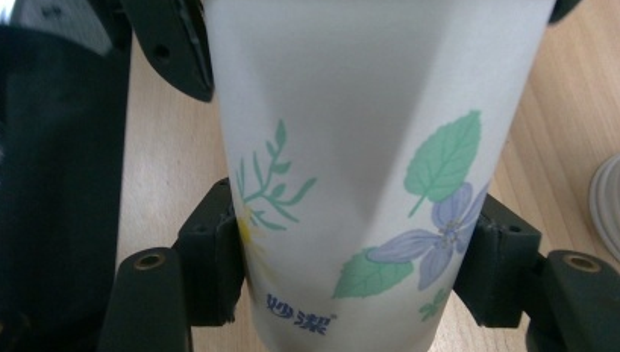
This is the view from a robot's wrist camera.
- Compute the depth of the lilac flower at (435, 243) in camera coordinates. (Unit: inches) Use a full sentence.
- From the lens, the lilac flower at (435, 243) is about 2.1 in away.
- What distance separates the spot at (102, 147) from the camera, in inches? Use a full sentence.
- The distance between the camera and the spot at (102, 147) comes out to 8.4 in.
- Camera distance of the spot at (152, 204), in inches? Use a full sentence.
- The spot at (152, 204) appears at a camera distance of 6.5 in.
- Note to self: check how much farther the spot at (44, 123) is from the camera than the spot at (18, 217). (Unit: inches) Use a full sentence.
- The spot at (44, 123) sits deeper in the scene than the spot at (18, 217), by 1.2 in.
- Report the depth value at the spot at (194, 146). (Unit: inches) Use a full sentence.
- Along the camera's viewing axis, the spot at (194, 146) is 6.9 in out.
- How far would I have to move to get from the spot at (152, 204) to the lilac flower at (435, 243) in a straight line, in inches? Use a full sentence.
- As the crow flies, the spot at (152, 204) to the lilac flower at (435, 243) is 5.9 in.
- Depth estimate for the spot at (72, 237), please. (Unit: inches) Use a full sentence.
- The spot at (72, 237) appears at a camera distance of 7.4 in.
